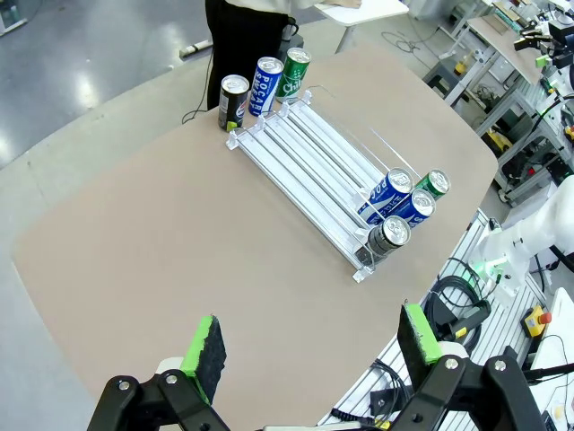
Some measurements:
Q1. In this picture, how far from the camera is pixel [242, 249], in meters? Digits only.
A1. 0.564

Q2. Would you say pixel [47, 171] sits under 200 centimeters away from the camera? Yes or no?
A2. Yes.

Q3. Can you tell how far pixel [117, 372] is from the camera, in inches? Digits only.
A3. 16.8

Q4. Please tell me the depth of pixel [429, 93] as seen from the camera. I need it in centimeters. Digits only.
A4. 92.7

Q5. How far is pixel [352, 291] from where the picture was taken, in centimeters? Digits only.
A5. 58.4

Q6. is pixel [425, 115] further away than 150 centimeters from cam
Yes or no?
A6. No.

